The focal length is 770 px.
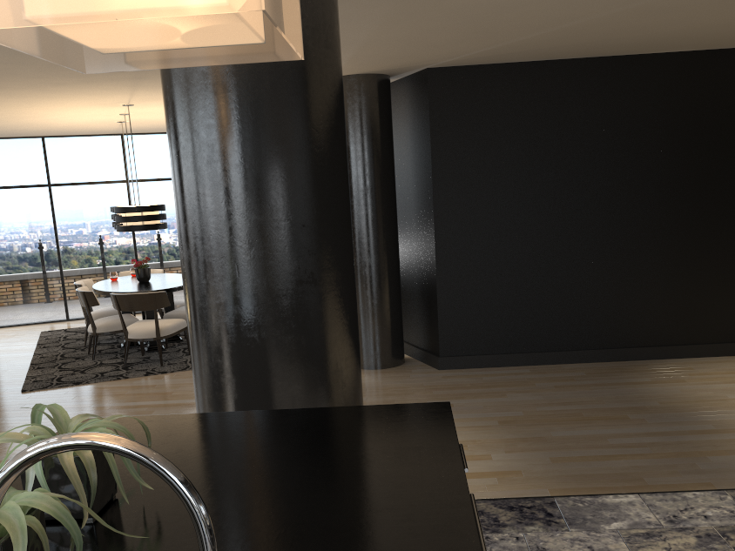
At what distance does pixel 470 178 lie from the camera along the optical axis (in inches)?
276

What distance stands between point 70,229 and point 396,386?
7050 mm

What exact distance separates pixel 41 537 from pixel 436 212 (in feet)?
19.8

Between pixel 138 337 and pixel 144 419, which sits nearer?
pixel 144 419

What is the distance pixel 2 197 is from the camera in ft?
37.3

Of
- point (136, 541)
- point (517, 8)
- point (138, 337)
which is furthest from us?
point (138, 337)

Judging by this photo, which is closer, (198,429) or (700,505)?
(198,429)

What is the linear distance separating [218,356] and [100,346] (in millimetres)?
6650

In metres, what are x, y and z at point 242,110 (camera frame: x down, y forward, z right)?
(-0.68, 3.23, -0.51)

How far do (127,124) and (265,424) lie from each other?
912cm

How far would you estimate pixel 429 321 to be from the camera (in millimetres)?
7364

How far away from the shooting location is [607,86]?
6.87 metres

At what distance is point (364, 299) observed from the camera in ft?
24.0

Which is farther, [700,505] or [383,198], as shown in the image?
[383,198]

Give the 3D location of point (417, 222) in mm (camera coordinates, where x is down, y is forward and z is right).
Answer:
(-505, 7432, 481)

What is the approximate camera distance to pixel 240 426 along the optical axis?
2218 mm

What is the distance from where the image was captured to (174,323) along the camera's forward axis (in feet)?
27.2

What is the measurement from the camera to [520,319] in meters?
7.14

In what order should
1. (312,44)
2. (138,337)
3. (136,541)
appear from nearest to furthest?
(136,541) < (312,44) < (138,337)

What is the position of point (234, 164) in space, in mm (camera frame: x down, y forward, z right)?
(-455, 3238, -549)

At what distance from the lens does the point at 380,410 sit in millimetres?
2292

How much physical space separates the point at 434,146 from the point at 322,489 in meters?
5.59

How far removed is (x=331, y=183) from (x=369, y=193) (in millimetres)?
3696
